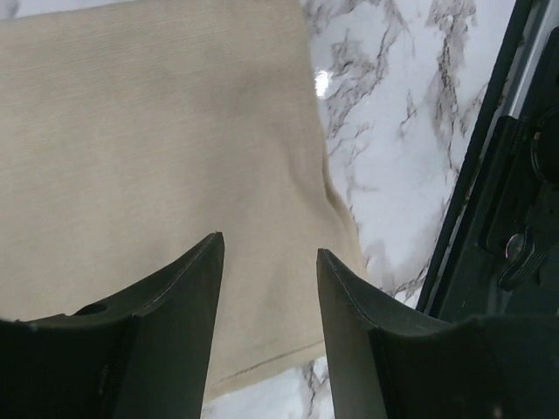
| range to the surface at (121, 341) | 2.3 inches |
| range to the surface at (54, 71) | 7.5 inches |
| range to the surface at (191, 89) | 8.3 inches |
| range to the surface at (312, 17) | 9.0 inches |
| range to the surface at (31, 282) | 7.8 inches |
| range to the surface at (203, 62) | 8.3 inches |
